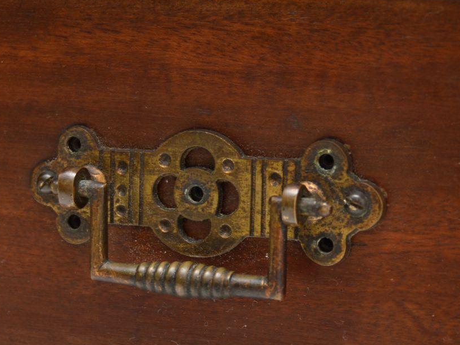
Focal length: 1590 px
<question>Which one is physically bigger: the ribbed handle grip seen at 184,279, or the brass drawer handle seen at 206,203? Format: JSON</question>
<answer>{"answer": "brass drawer handle"}</answer>
